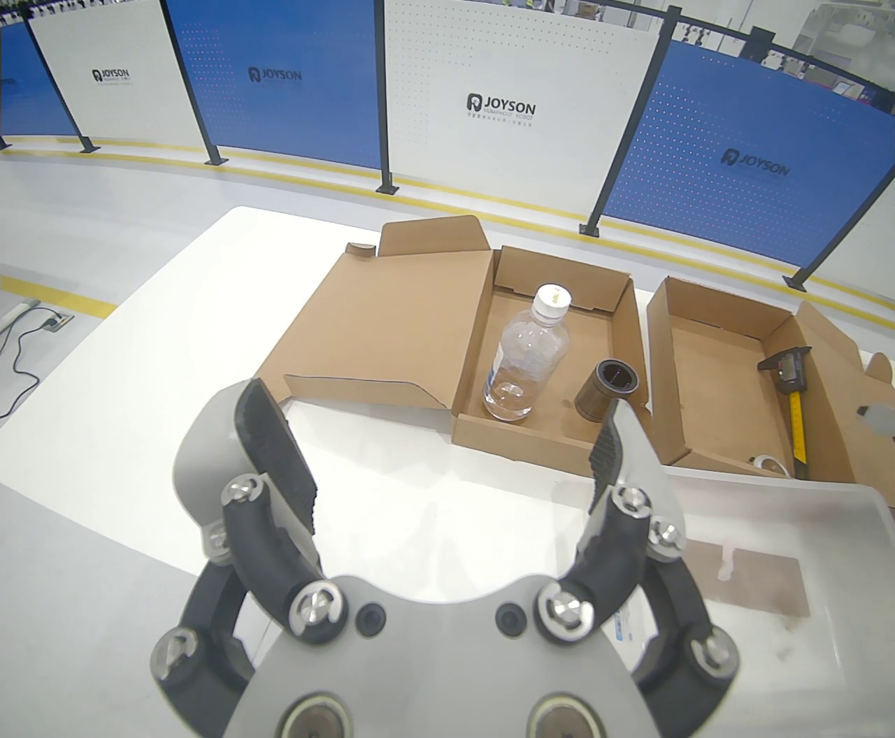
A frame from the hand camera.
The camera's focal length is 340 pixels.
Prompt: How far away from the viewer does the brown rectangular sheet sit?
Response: 0.327 meters

